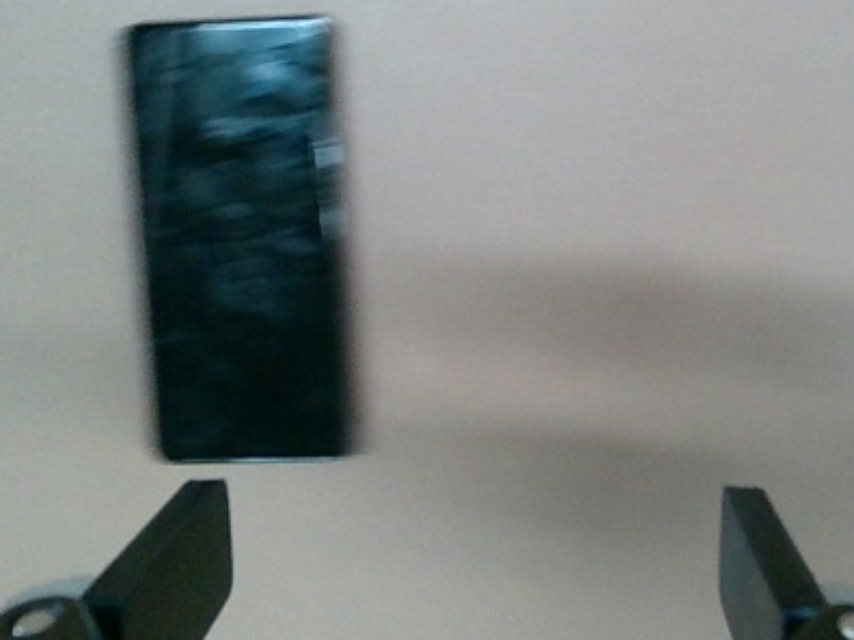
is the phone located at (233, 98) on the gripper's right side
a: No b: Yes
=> a
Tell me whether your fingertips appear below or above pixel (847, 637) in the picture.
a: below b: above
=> b
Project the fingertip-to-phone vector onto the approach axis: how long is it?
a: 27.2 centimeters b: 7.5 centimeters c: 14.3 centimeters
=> c
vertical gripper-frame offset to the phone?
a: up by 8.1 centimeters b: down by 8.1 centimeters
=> a
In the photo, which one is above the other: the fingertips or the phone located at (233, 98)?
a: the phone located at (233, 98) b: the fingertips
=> a
